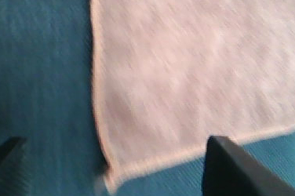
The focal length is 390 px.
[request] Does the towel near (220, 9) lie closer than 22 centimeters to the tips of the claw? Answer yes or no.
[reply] Yes.
